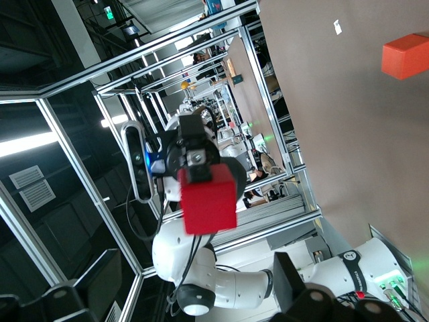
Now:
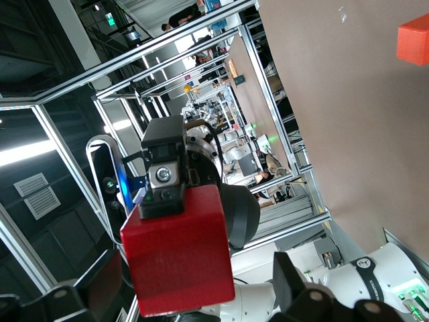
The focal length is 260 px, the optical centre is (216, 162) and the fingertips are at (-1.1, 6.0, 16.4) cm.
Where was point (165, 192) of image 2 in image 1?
[199, 168]
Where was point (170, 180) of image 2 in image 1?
[201, 160]
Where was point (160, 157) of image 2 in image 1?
[193, 145]
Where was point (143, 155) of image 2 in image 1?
[181, 143]
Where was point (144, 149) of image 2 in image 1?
[181, 140]
